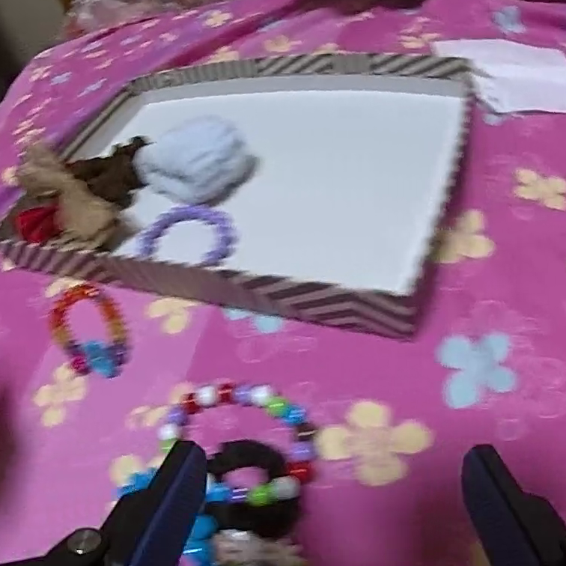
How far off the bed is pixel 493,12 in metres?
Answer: 0.016 m
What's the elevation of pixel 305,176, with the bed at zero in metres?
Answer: 0.000 m
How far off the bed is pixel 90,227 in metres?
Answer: 0.027 m
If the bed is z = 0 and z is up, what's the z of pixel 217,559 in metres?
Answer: 0.020 m
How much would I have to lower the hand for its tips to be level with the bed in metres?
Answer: 0.059 m
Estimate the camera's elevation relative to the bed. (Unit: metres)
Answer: 0.186 m
